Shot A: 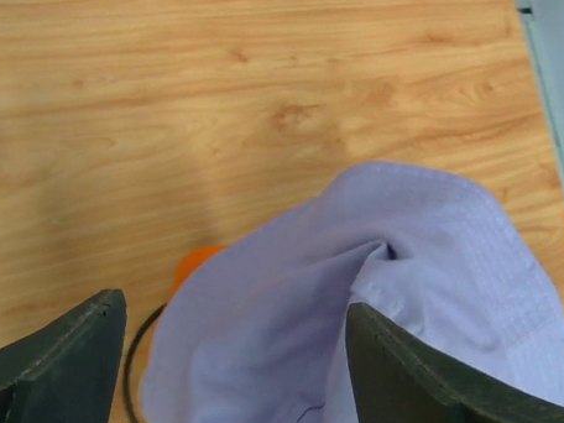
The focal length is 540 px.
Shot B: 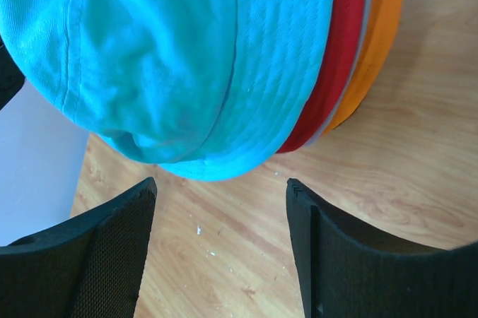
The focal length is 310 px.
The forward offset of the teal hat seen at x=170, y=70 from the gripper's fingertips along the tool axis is two inches.
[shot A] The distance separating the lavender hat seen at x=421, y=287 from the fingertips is three inches.
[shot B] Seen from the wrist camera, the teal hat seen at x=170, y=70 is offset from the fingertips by one inch left.
